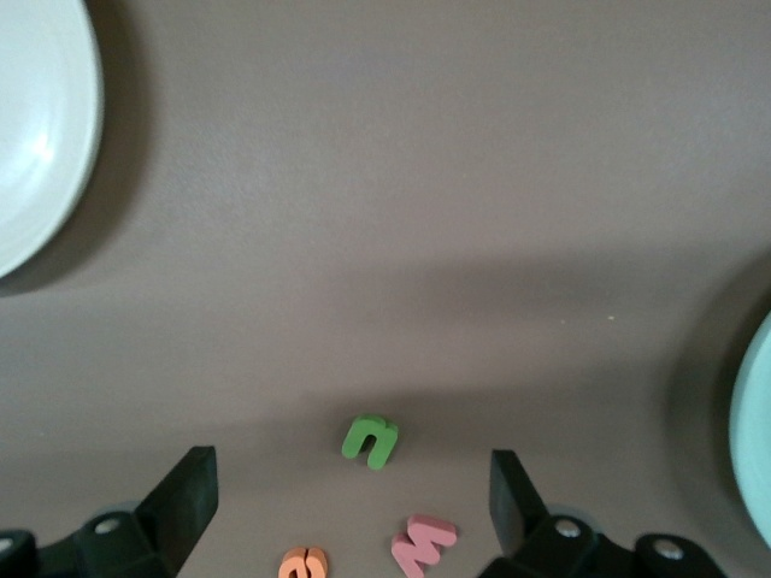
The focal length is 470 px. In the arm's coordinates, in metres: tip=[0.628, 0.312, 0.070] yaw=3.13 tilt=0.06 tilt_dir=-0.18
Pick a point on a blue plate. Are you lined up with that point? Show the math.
Blue plate: pixel (751, 403)
Spot straight below the gripper: (374, 391)
Gap right in the image: about 0.169 m
Gap up in the image: about 0.003 m
Image right, in the arm's axes = (cos(yaw), sin(yaw)) = (cos(3.13), sin(3.13)) = (-1.000, 0.012)
Image up, in the arm's axes = (-sin(yaw), cos(yaw)) = (-0.012, -1.000)
Move = gap right * image right + gap up * image up = 0.169 * (-1.000, 0.012) + 0.003 * (-0.012, -1.000) = (-0.169, -0.001) m
Goal = tip + move = (0.628, 0.312) + (-0.169, -0.001) = (0.459, 0.311) m
Distance to move = sqrt((-0.169)^2 + (-0.001)^2) = 0.169 m
Lined up (within 0.02 m)? 0.169 >= 0.02, so no
